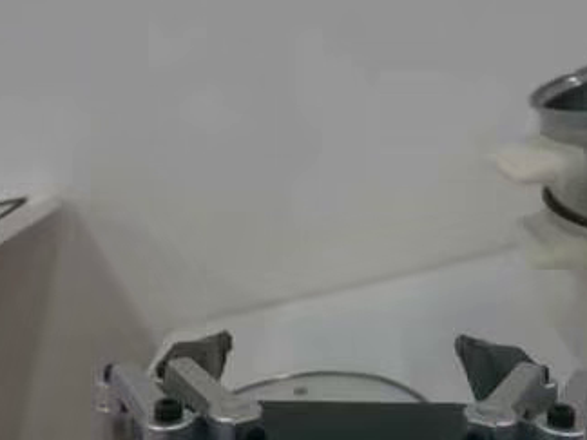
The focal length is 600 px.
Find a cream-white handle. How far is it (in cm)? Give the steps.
Location: (553, 248)
Edge pixels: (539, 269), (563, 231)
Apparent span = sqrt((563 - 539)^2 + (269 - 231)^2) = 45 px
Physical span: about 3.2 cm
Distance = focal length * physical span / apparent span = 600 * 3.2 / 45 = 42.7 cm
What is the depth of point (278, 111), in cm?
69.0
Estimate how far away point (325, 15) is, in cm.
66.3
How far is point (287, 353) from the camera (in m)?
0.62
